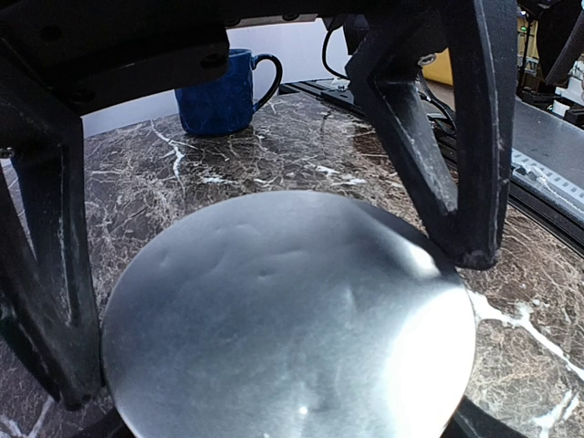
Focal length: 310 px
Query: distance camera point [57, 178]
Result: 6.4 centimeters
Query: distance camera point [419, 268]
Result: 6.7 centimeters
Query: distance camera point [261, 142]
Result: 30.0 centimeters
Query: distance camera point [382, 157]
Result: 27.2 centimeters
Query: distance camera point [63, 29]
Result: 5.0 centimeters
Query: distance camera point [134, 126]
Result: 37.7 centimeters
